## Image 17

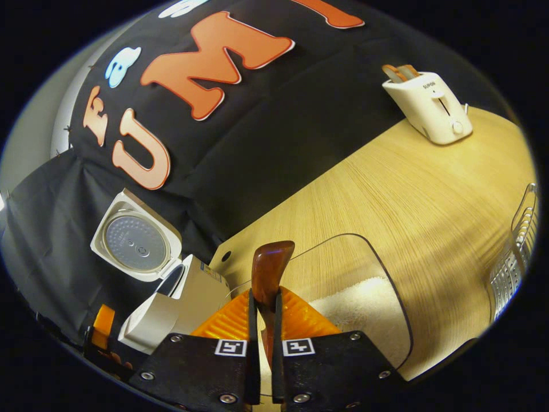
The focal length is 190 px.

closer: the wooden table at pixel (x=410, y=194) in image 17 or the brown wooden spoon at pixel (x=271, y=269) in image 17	the brown wooden spoon
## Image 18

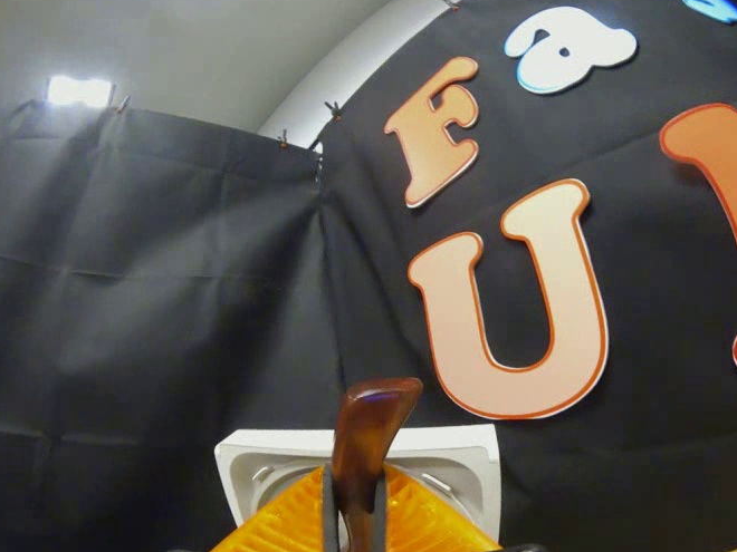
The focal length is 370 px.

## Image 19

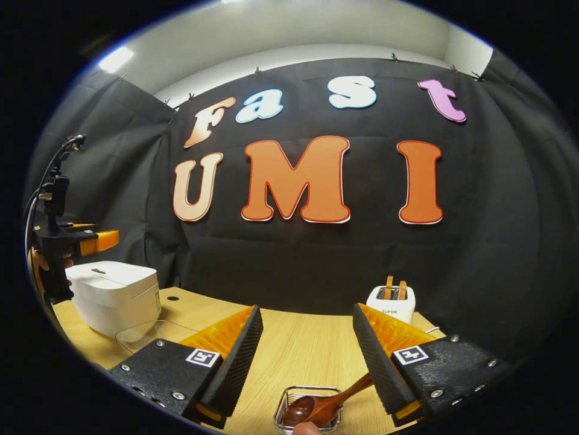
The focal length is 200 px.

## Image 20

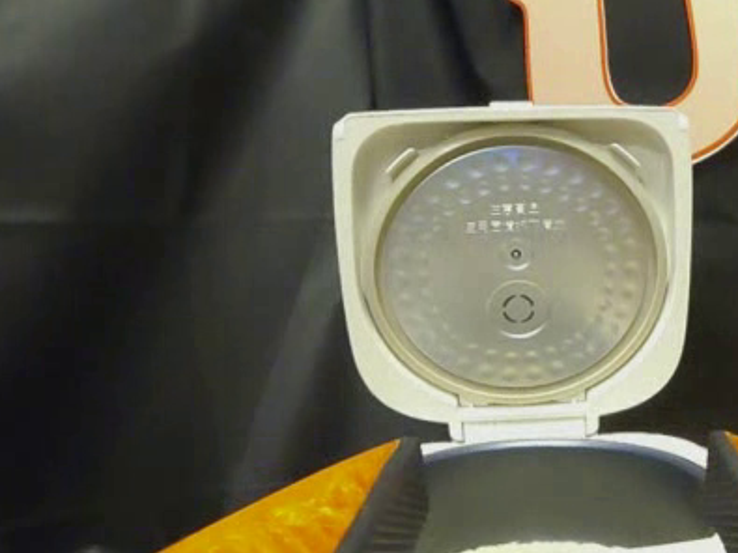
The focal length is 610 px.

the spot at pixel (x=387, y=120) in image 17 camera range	41 centimeters
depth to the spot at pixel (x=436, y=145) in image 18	63 centimeters
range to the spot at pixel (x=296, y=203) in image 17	58 centimeters
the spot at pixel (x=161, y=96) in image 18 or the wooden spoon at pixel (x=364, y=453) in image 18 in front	the wooden spoon at pixel (x=364, y=453) in image 18
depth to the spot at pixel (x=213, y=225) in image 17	76 centimeters
